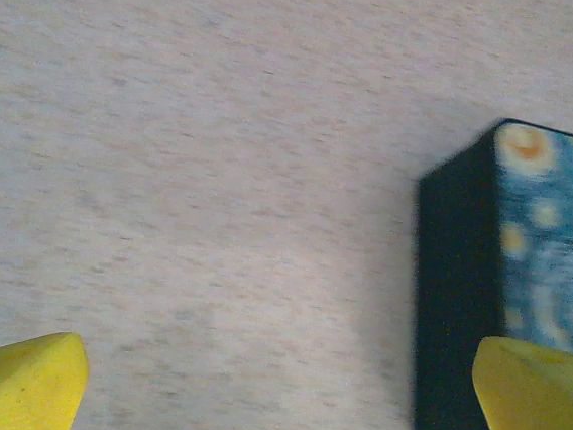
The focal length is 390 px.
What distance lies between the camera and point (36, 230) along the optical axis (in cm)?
20.4

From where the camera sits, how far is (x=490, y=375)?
89 millimetres

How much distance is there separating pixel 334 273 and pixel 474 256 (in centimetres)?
7.7

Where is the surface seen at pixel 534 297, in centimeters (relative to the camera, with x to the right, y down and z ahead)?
(10.9, 3.6, 17.6)

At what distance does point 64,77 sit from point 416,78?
0.240 m

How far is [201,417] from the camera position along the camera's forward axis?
0.198 metres

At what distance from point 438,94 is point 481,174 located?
0.116 m

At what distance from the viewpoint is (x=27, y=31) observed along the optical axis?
9.16 inches

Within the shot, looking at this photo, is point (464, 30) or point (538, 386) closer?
point (538, 386)

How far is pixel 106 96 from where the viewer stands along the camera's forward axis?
23.3cm

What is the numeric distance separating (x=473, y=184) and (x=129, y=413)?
21.1cm

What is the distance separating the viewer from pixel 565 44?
345mm

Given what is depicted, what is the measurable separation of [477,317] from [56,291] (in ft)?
0.688

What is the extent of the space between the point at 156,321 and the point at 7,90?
16.0 centimetres

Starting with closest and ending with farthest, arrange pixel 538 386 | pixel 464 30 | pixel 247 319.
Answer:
1. pixel 538 386
2. pixel 247 319
3. pixel 464 30

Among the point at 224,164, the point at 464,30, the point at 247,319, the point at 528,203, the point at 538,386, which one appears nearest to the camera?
the point at 538,386

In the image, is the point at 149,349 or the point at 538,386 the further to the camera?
the point at 149,349

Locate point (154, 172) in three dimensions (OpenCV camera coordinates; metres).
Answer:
(-0.077, -0.025, 0.228)

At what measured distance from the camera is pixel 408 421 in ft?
0.729

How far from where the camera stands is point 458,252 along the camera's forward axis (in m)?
0.212

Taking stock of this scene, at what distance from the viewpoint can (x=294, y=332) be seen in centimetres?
22.1

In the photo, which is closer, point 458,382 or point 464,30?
point 458,382

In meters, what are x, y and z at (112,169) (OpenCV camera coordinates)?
(-0.100, -0.026, 0.222)
